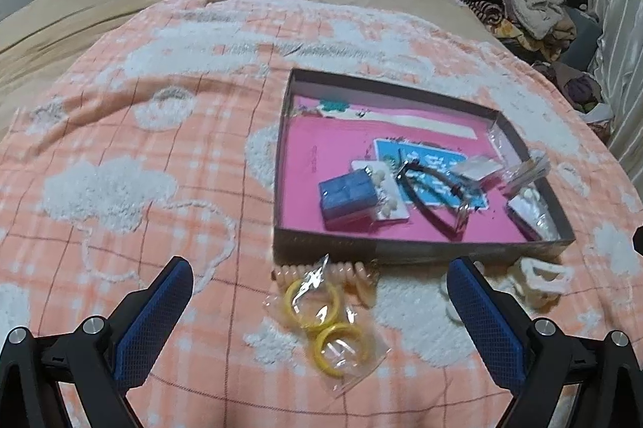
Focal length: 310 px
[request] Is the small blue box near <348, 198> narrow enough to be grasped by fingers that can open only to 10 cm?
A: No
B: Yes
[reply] B
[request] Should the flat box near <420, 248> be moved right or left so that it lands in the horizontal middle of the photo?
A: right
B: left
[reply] B
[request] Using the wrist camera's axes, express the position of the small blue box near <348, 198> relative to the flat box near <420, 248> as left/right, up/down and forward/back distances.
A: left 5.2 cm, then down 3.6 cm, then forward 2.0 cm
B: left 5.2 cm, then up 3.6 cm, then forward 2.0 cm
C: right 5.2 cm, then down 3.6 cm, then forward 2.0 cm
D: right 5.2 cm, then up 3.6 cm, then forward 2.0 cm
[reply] B
